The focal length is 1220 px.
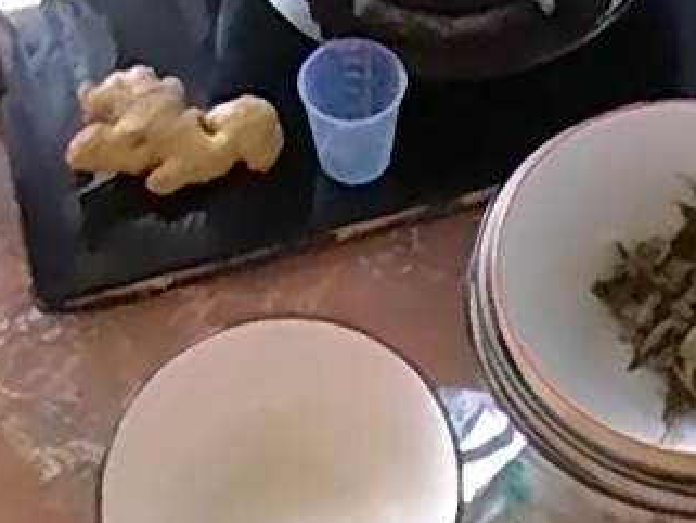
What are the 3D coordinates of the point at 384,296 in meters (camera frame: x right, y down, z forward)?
(0.016, 0.015, 0.533)

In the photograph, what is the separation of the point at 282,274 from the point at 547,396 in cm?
17.0

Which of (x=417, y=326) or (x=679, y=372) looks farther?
(x=417, y=326)

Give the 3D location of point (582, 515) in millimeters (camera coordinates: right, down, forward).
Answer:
(91, 99, 477)

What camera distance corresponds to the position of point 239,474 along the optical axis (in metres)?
0.47

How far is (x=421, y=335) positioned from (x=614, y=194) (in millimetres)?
116

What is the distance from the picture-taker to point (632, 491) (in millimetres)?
403

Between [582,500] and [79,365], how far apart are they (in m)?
0.21

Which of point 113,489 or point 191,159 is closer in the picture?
point 113,489

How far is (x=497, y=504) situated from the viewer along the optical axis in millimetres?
485

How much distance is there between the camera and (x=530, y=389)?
401mm

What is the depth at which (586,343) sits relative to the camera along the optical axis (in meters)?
0.48

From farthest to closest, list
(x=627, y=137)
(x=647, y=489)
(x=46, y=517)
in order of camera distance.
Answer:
(x=46, y=517)
(x=627, y=137)
(x=647, y=489)

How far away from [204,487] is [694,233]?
21.3 centimetres

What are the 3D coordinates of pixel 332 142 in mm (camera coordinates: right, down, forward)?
(-7, -53, 547)

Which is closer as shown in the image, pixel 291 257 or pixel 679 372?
pixel 679 372

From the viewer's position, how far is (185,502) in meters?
0.47

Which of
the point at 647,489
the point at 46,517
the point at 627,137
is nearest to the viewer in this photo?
the point at 647,489

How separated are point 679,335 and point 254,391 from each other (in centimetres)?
15.9

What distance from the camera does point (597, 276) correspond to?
475 millimetres

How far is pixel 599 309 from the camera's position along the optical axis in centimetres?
47.8

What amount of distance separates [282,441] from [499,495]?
0.292ft

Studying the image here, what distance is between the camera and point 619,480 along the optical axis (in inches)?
15.86
